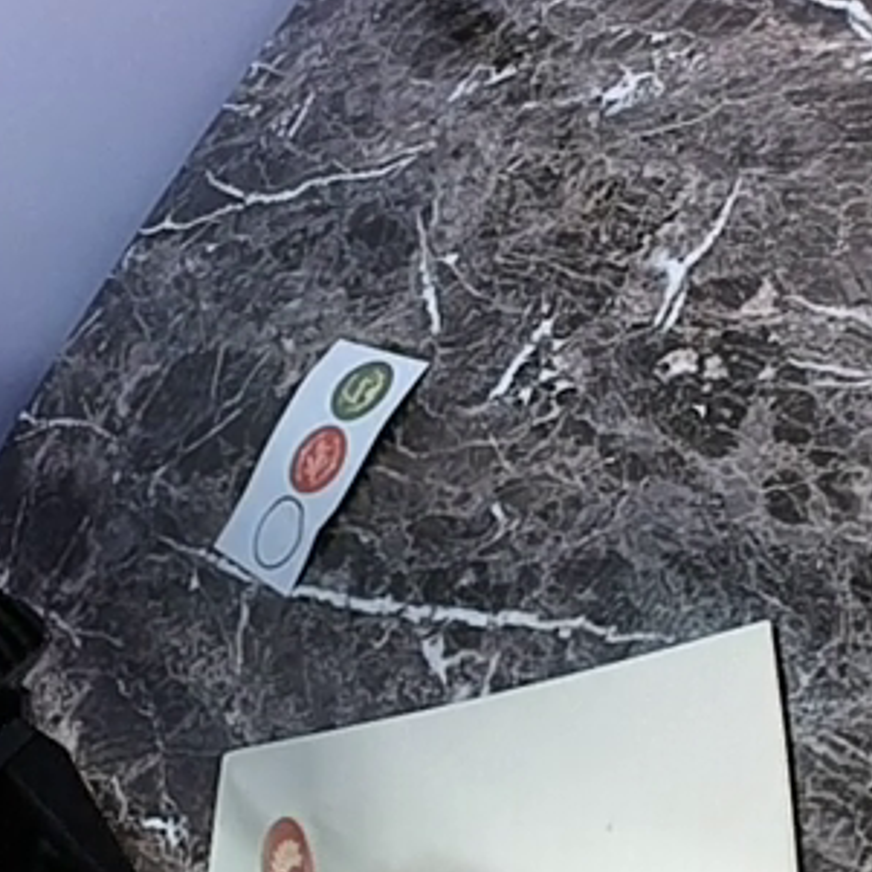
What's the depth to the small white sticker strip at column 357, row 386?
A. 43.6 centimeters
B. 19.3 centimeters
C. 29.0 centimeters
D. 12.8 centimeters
A
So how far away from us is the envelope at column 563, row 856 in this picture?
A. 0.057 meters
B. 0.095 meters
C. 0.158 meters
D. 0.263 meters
D
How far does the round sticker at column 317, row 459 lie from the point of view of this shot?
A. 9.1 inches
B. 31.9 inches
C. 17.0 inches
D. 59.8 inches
C
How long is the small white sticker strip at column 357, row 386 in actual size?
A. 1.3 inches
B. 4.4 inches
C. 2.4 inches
B
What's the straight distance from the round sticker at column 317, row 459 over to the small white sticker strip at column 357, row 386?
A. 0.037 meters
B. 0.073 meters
A
